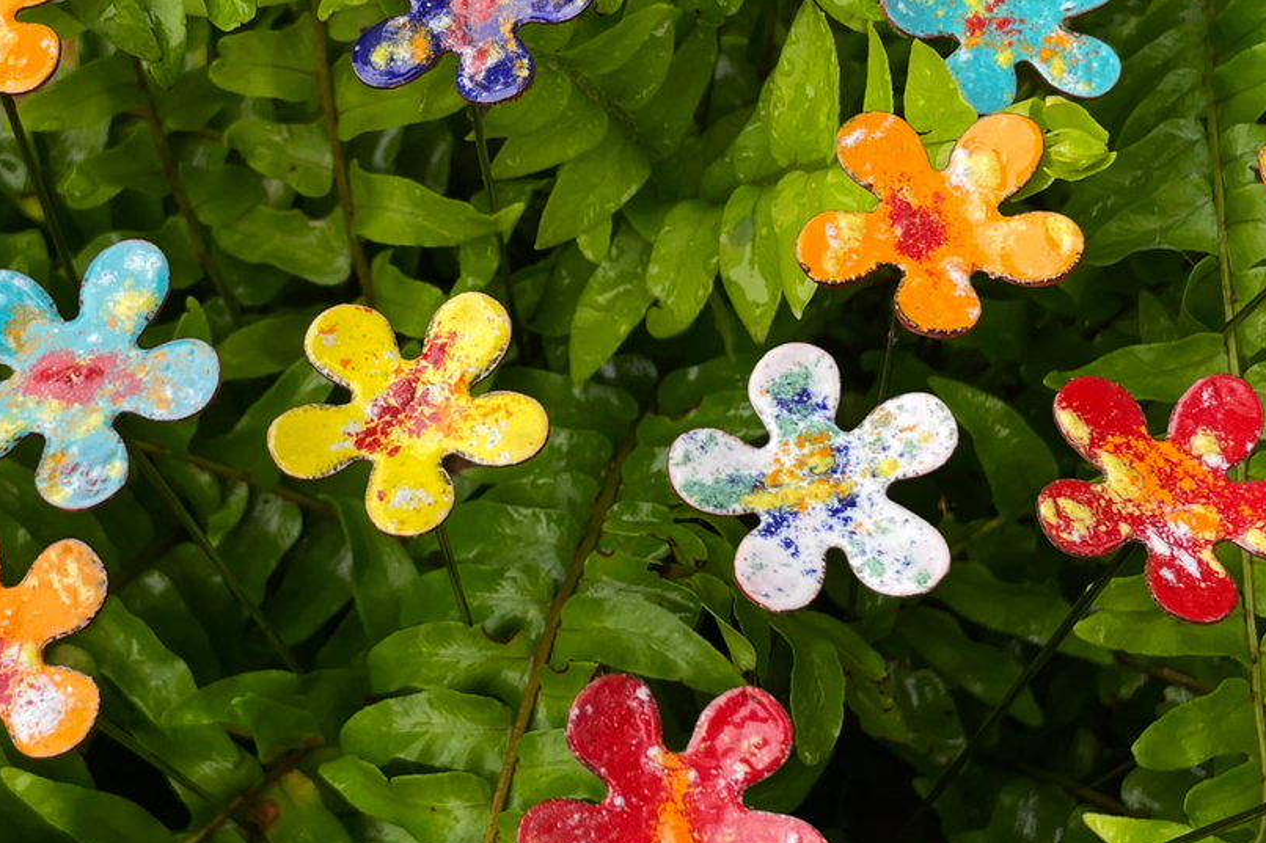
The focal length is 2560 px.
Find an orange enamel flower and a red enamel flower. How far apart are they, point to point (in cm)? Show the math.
Orange enamel flower: at (940, 218), depth ≈ 36.2 cm
Red enamel flower: at (676, 821), depth ≈ 33.6 cm
Gap in the image plane ≈ 9.1 cm
Depth gap = 36.2 - 33.6 = 2.6 cm
Total distance = √(gap in the image plane² + depth gap²) = √(9.1² + 2.6²) = 9.5 cm
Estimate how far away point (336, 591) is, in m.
0.447
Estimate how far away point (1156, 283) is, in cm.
47.1
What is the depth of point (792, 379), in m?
0.353
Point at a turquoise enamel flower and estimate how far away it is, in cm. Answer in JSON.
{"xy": [73, 375], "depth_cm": 36.1}
